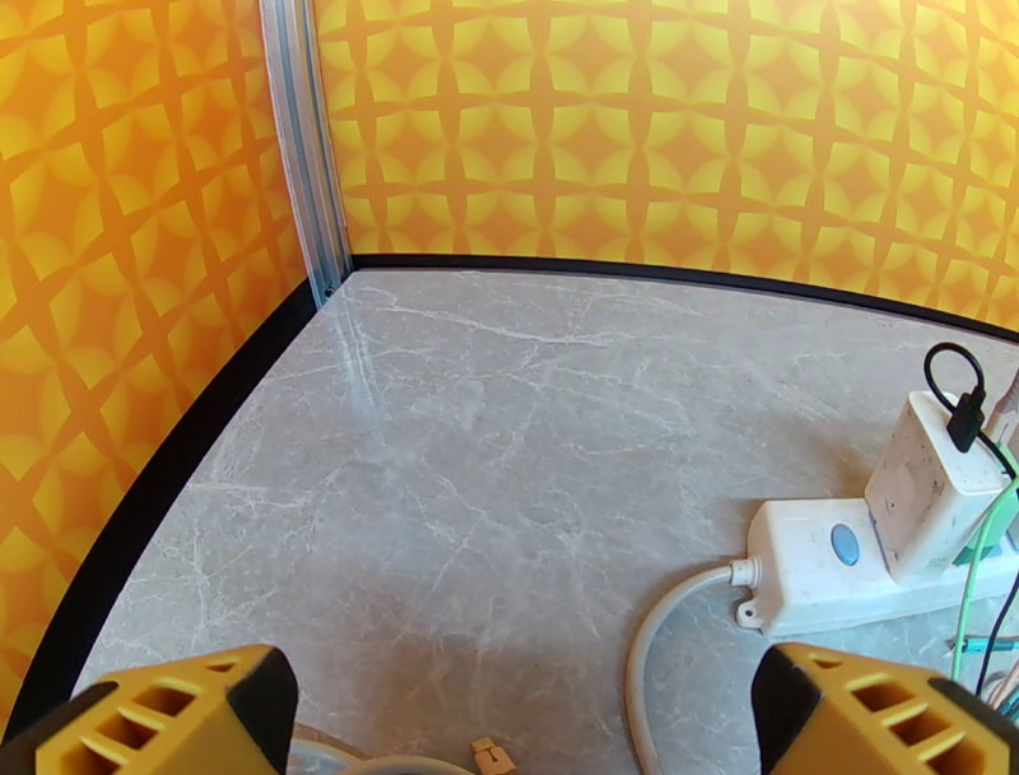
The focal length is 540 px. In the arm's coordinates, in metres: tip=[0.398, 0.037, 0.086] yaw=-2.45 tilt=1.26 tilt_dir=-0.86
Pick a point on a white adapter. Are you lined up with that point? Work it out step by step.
White adapter: pixel (929, 493)
Spot straight below the gripper: (533, 743)
Error right in the image ~ 0.137 m
Error up in the image ~ 0.045 m
Image right, in the arm's axes = (cos(yaw), sin(yaw)) = (cos(-2.45), sin(-2.45)) = (-0.770, -0.638)
Image up, in the arm's axes = (-sin(yaw), cos(yaw)) = (0.638, -0.770)
Move = error right * image right + error up * image up = 0.137 * (-0.770, -0.638) + 0.045 * (0.638, -0.770) = (-0.077, -0.122) m
Target = tip + move = (0.398, 0.037) + (-0.077, -0.122) = (0.321, -0.085) m
Length of the move = sqrt((-0.077)**2 + (-0.122)**2) = 0.144 m
Lined up (within 0.02 m)? 0.144 >= 0.02, so no
